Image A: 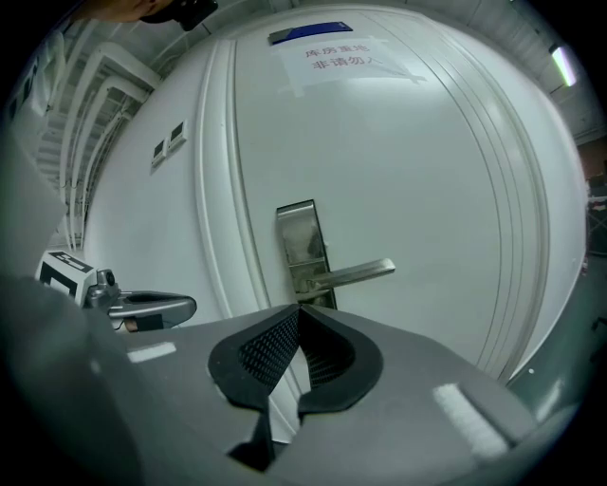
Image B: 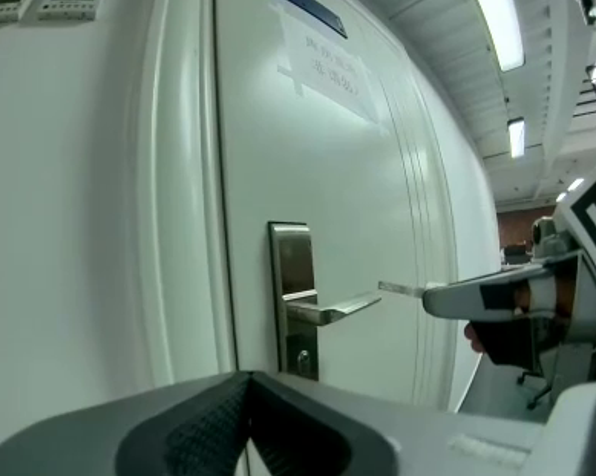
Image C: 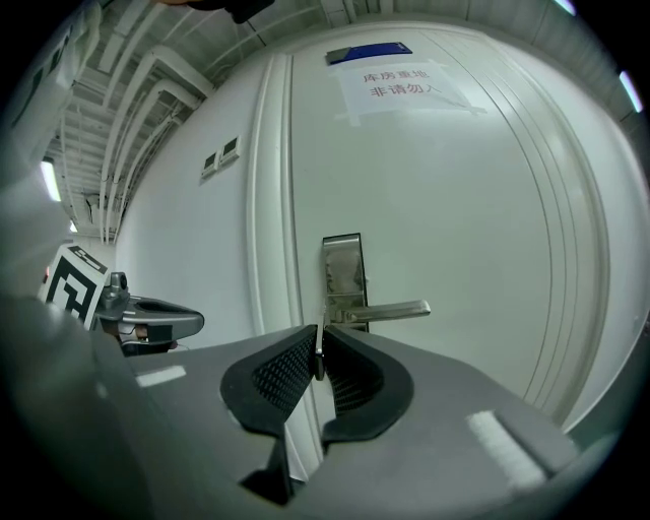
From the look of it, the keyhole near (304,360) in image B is 30.0 centimeters from the camera.
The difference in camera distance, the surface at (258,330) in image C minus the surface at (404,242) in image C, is 5.7 centimeters.
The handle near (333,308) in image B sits 27.9 centimeters from the camera.
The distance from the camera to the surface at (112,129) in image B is 18.9 centimeters.
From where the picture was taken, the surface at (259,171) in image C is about 31.8 centimeters away.
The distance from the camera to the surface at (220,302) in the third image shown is 37.7 centimeters.
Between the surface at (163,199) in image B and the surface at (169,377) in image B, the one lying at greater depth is the surface at (163,199) in image B.
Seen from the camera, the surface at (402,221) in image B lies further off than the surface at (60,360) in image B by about 46.3 centimeters.
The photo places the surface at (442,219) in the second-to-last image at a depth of 84.1 centimeters.
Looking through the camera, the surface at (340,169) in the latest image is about 27.3 centimeters away.
